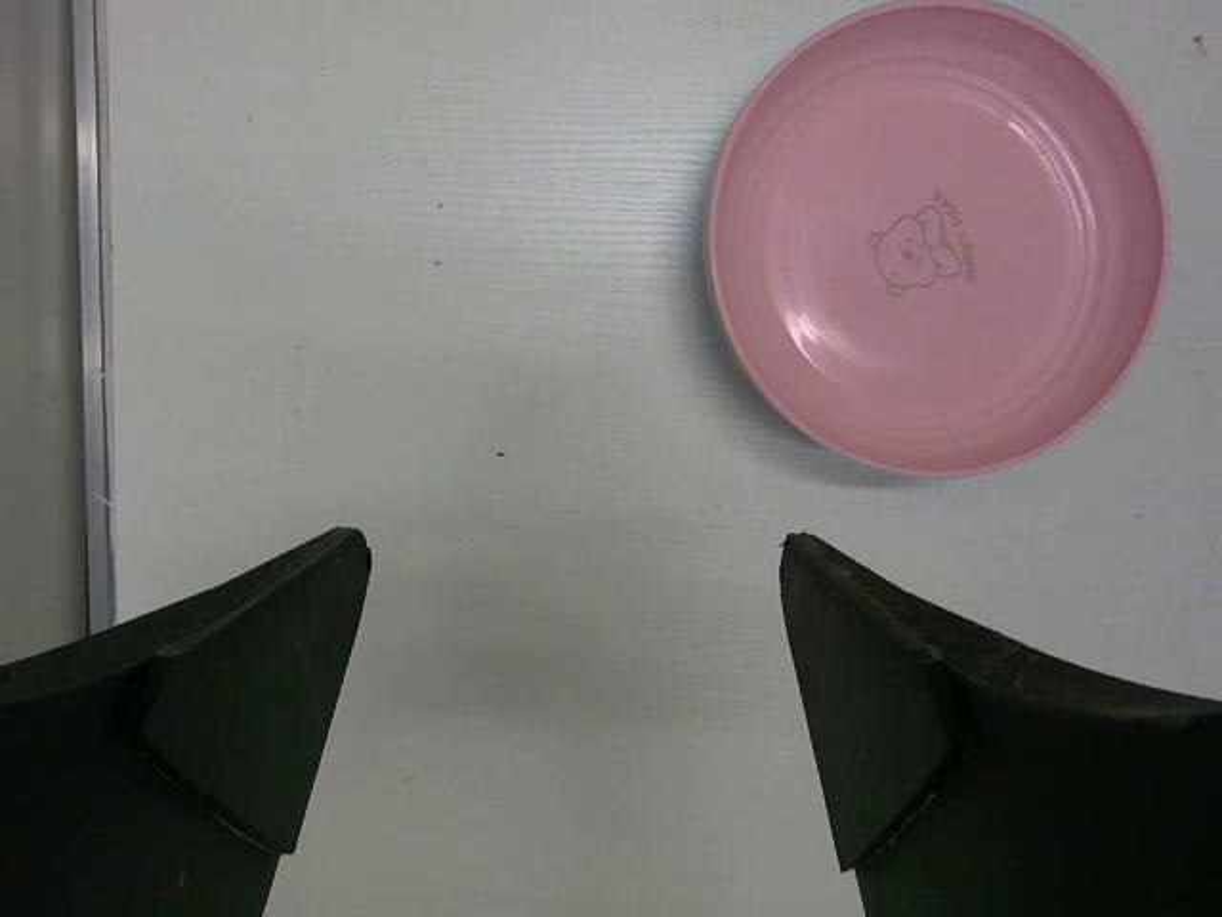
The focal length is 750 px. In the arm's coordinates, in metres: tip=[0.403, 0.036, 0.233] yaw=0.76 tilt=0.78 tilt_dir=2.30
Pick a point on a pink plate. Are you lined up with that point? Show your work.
Pink plate: pixel (936, 243)
Where the gripper would land if lowered vertically: (580, 452)
Offset right in the picture ≈ 0.164 m
Offset up in the picture ≈ 0.097 m
Picture right, in the arm's axes = (cos(yaw), sin(yaw)) = (cos(0.76), sin(0.76)) = (0.725, 0.689)
Picture up, in the arm's axes = (-sin(yaw), cos(yaw)) = (-0.689, 0.725)
Move = offset right × picture right + offset up × picture up = 0.164 × (0.725, 0.689) + 0.097 × (-0.689, 0.725) = (0.052, 0.183) m
Goal = tip + move = (0.403, 0.036) + (0.052, 0.183) = (0.455, 0.219) m
Distance to move = √(0.052² + 0.183²) = 0.190 m
Lined up (within 0.02 m)? 0.190 ≥ 0.02, so no
